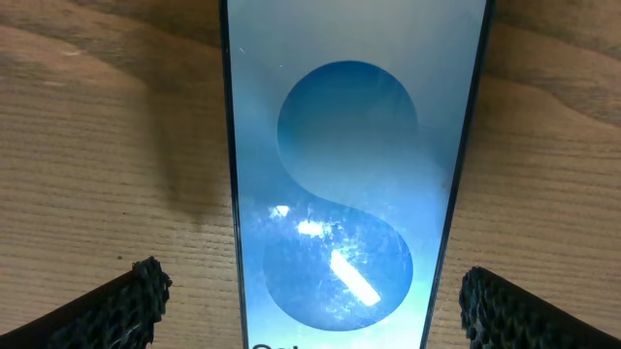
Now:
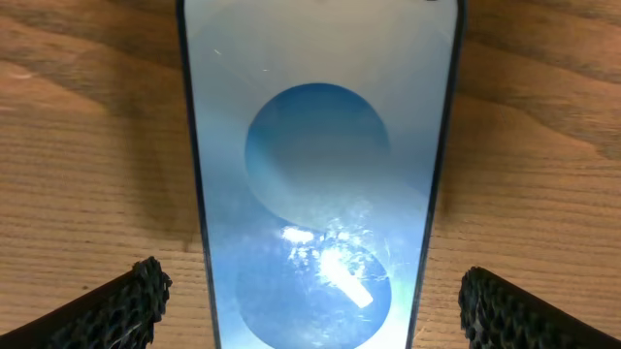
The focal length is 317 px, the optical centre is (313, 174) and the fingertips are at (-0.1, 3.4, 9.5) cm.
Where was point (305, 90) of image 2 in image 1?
[338, 68]
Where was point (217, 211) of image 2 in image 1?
[249, 185]
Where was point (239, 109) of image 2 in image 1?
[273, 87]
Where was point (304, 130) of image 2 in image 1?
[334, 108]
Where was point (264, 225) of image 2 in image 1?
[293, 201]
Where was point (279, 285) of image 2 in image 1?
[305, 258]
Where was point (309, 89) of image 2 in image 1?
[341, 67]
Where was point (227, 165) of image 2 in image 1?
[259, 142]
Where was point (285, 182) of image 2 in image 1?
[313, 160]
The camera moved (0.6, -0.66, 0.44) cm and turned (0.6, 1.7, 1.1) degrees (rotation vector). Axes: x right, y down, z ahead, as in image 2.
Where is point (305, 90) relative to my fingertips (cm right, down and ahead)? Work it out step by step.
In image 1: (338, 68)
Lens distortion: small
Corrected for the turn = (338, 68) rotated by (-0.6, -1.7, -1.1) degrees = (326, 71)
Disparity in x = 326 - 305 = 21 px
Pixels from centre = 326 - 313 = 13 px
Depth = (focal length · move right - pixels from centre · move ahead) / disparity = (317 · 0.6 - 13 · 0.44) / 21 = (190.2 - 5.72) / 21 = 184.48 / 21 = 8.8 cm
Right of the camera = (x - centre x) · depth / focal length = (305 - 313) · 8.8 / 317 = -0.2 cm
Down from the camera = (y - centre y) · depth / focal length = (90 - 174) · 8.8 / 317 = -2.3 cm
Offset = (right, down, depth) - fingertips = (-0.2, -2.3, 8.8) - (-0.1, 3.4, 9.5) = (-0.1, -5.7, -0.7) cm
Between the fingers? no
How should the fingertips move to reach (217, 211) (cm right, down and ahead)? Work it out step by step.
In image 1: (249, 185)
Lens distortion: small
Corrected for the turn = (249, 185) rotated by (-0.6, -1.7, -1.1) degrees = (239, 190)
Disparity in x = 239 - 217 = 22 px
Pixels from centre = 239 - 313 = -74 px
Depth = (focal length · move right - pixels from centre · move ahead) / disparity = (317 · 0.6 - (-74) · 0.44) / 22 = (190.2 - (-32.56)) / 22 = 222.76 / 22 = 10.1 cm
Right of the camera = (x - centre x) · depth / focal length = (217 - 313) · 10.1 / 317 = -3.1 cm
Down from the camera = (y - centre y) · depth / focal length = (211 - 174) · 10.1 / 317 = 1.2 cm
Offset = (right, down, depth) - fingertips = (-3.1, 1.2, 10.1) - (-0.1, 3.4, 9.5) = (-3.0, -2.2, 0.6) cm
Between the fingers? maybe
